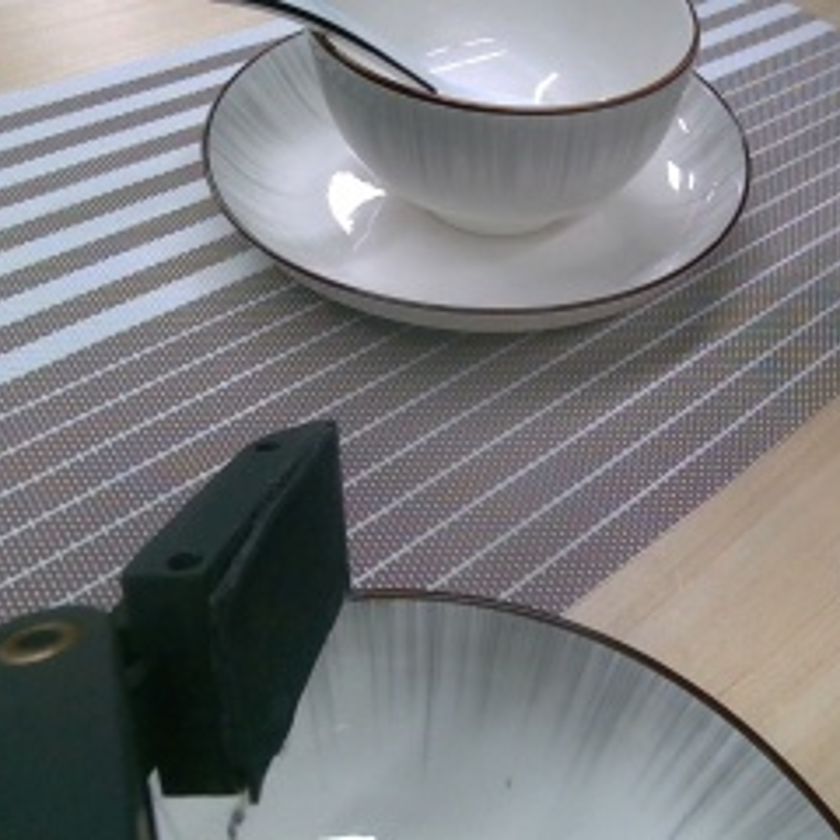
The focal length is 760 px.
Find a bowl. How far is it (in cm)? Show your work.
Location: (512, 148)
Opposite edges: (334, 117), (670, 117)
Span in pixels = 670 − 334 = 336 px
Real span ≈ 9.4 cm
Distance = focal length × real span / span in pixels = 760 × 9.4 / 336 = 21.3 cm
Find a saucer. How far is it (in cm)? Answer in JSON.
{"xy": [386, 260], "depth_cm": 24.9}
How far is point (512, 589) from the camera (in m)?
0.191
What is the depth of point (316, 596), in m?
0.090
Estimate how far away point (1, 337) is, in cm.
22.7
